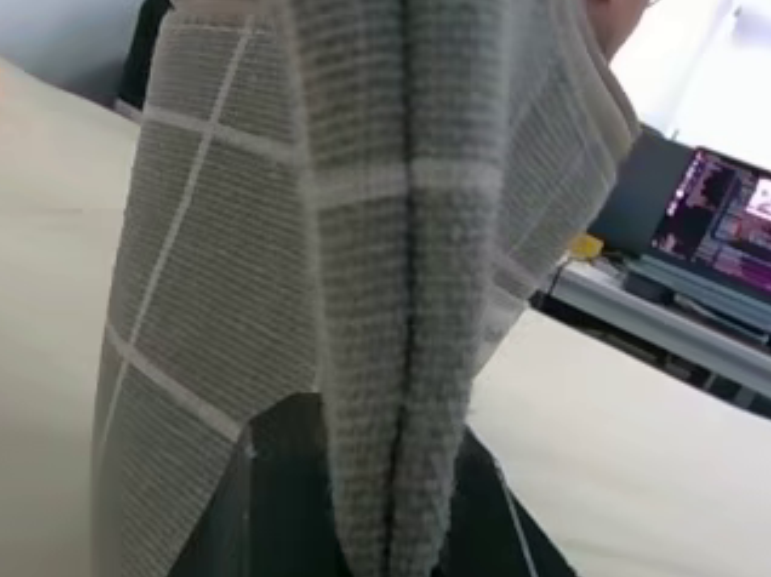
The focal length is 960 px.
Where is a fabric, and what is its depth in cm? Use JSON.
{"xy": [381, 144], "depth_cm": 6.3}
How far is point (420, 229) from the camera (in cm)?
6.2
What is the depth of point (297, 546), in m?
0.064
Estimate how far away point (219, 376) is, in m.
0.135
